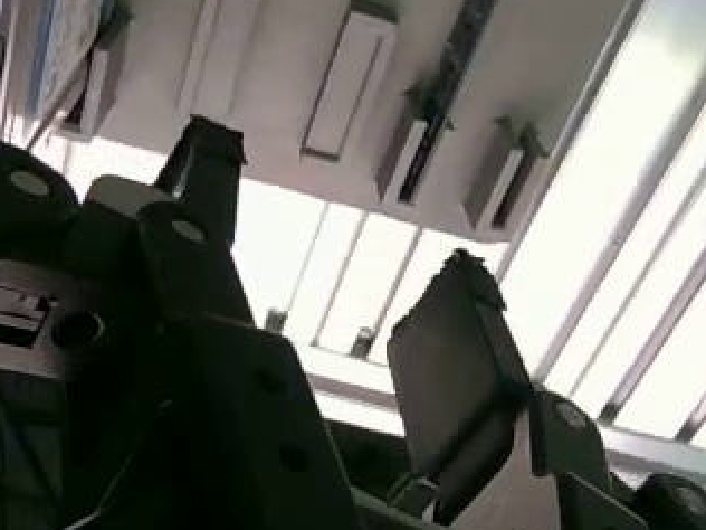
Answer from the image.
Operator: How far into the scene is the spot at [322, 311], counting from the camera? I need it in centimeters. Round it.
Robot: 38
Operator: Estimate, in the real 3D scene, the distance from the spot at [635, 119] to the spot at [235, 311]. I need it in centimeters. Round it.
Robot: 28
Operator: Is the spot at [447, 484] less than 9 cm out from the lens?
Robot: No
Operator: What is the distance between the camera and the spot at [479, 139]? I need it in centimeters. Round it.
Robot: 33
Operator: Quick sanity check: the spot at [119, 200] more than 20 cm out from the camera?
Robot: No
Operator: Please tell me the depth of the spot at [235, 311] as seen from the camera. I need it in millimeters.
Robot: 100
